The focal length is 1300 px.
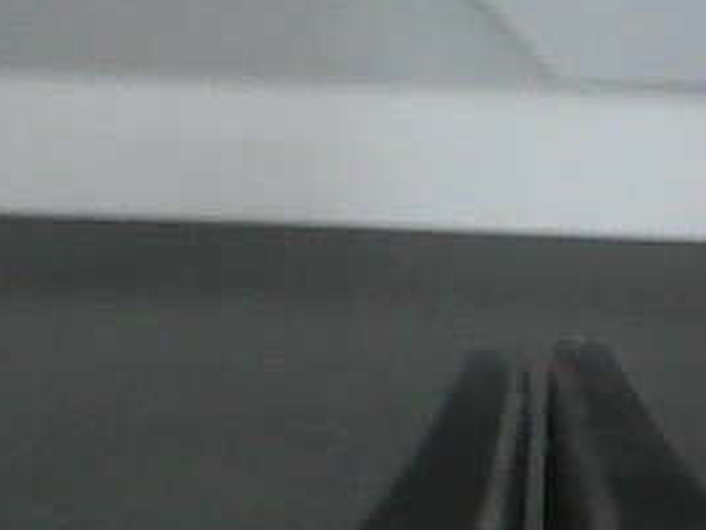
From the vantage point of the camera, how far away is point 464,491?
3.69 inches

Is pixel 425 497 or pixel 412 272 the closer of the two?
pixel 425 497

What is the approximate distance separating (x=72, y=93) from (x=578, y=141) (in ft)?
1.24

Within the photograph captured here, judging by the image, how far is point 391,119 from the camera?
95.5cm

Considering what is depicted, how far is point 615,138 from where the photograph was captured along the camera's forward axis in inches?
36.48

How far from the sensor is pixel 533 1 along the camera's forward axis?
2.887 ft

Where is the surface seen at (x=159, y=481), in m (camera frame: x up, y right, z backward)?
(-0.105, -0.093, -0.678)

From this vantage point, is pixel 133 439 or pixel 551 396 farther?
pixel 133 439

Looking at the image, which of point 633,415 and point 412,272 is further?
point 412,272

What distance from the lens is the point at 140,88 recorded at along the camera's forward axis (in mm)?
985

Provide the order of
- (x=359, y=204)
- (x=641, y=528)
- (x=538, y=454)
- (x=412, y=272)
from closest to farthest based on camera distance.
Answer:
(x=641, y=528)
(x=538, y=454)
(x=412, y=272)
(x=359, y=204)

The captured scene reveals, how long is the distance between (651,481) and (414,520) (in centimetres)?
1.8

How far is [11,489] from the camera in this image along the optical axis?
678mm

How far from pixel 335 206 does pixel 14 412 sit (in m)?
0.32

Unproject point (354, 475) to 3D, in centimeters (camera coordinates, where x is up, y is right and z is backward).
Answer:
(-10.4, 0.2, -67.2)

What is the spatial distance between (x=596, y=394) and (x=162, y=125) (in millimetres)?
904

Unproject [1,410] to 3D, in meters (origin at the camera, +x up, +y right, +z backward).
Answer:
(-0.076, -0.187, -0.757)

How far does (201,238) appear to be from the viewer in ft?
3.23

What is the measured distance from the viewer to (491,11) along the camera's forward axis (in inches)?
35.03

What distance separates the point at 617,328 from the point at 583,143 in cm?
17.3

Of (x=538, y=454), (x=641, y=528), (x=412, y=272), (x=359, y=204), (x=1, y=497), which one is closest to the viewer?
(x=641, y=528)

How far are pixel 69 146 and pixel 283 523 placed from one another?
46.9 cm

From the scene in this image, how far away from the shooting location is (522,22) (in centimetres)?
88.8
